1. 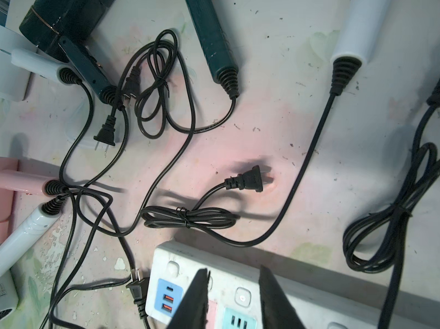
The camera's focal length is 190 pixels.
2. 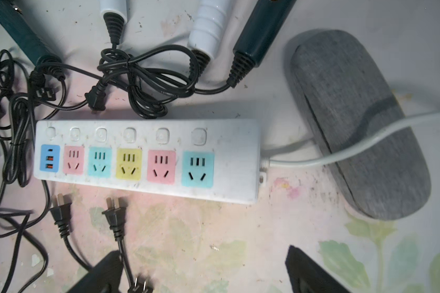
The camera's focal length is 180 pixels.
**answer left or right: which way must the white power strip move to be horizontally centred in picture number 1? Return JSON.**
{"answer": "left"}

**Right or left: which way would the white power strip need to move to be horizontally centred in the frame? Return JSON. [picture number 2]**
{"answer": "right"}

